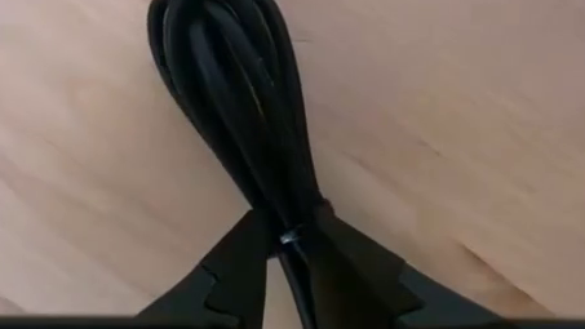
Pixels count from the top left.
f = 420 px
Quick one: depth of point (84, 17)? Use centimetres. 10.4
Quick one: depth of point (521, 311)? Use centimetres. 14.1
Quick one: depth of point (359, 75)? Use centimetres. 11.8
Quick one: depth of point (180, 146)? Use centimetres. 11.4
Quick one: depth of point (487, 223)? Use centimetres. 13.3
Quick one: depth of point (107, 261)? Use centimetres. 11.7
